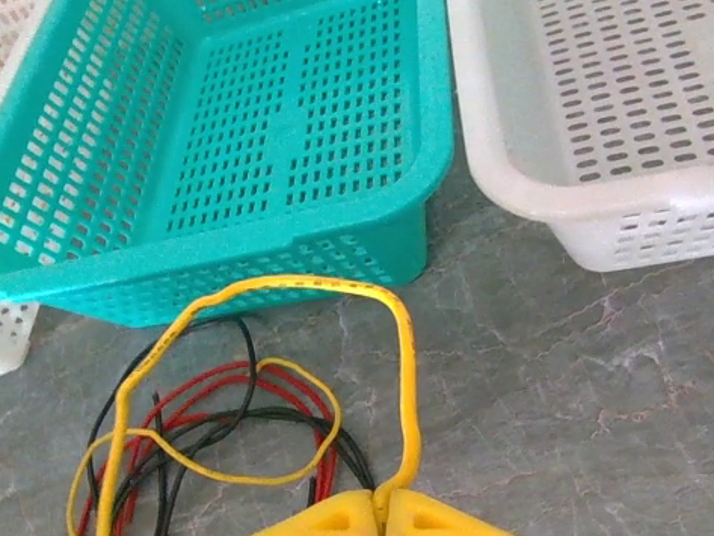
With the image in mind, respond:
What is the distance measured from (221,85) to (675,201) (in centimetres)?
38.7

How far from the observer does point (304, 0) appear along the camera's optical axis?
0.491 metres

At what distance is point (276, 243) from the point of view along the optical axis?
0.738ft

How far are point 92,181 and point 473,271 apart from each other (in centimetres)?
24.9

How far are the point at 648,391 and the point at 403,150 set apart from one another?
0.667 feet

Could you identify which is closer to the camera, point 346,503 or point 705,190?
point 346,503

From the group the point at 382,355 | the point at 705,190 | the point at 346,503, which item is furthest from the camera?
the point at 382,355

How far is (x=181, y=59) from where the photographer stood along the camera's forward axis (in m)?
0.499

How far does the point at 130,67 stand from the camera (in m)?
0.447

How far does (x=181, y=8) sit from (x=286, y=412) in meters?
0.367

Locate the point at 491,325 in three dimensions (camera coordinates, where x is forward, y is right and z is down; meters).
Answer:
(0.292, 0.067, 0.029)

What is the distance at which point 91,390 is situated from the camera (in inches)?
14.20

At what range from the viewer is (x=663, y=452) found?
0.234 m

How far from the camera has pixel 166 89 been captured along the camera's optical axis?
0.472 m

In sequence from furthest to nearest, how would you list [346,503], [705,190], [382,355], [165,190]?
[165,190] → [382,355] → [705,190] → [346,503]

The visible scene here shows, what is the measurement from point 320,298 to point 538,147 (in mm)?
140

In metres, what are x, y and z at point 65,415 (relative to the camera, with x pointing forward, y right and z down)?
(0.357, -0.175, 0.089)

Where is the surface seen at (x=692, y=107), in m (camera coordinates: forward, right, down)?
(0.312, 0.181, -0.086)

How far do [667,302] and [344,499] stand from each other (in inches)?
9.19

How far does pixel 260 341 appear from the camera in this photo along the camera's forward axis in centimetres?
33.6

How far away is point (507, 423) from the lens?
0.863ft

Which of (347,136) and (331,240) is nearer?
(331,240)

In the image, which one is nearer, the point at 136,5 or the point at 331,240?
the point at 331,240
